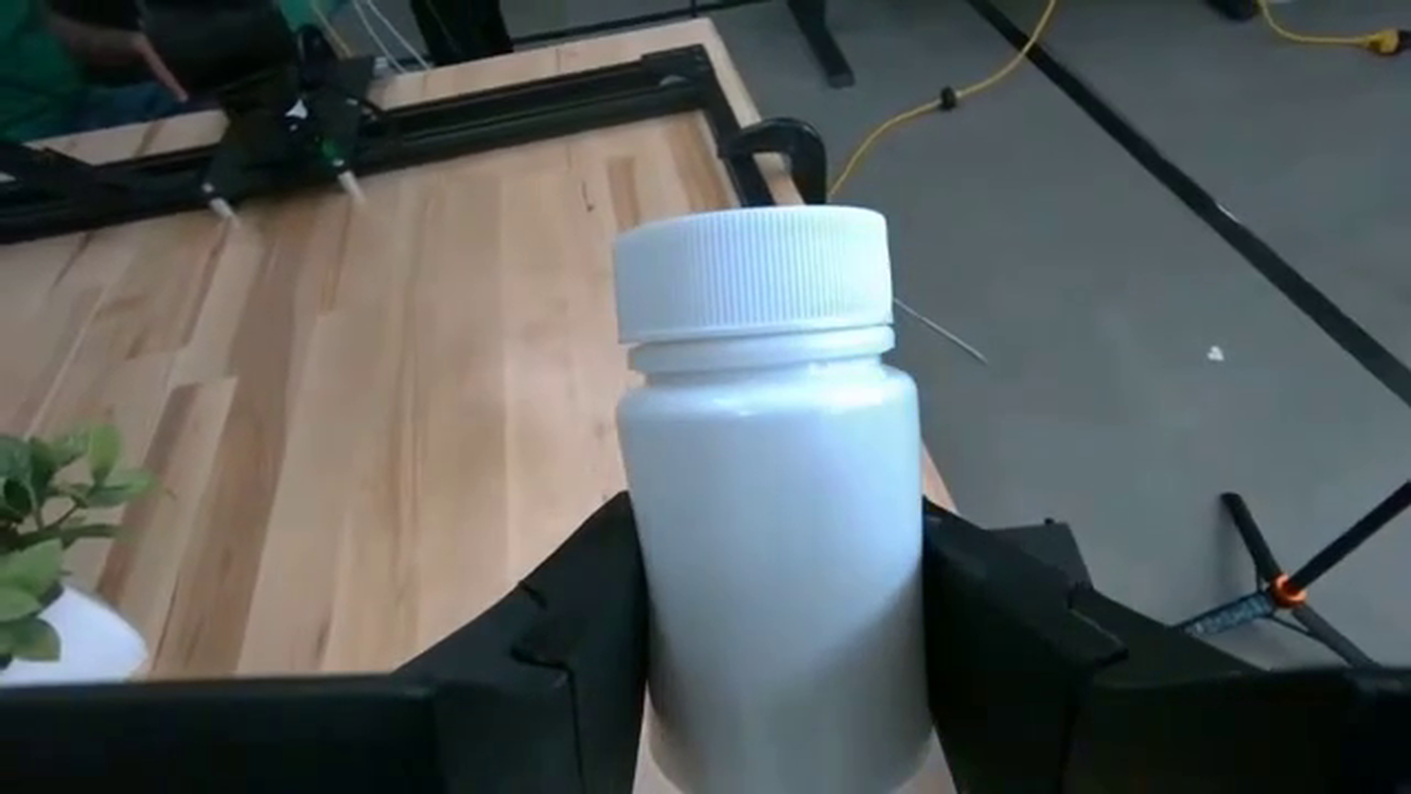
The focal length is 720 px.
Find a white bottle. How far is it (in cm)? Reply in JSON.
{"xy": [766, 422], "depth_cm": 7.6}
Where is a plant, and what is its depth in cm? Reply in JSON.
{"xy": [47, 499], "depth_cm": 29.0}
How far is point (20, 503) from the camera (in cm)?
28.3
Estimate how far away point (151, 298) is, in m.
0.528
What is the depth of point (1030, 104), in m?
2.072
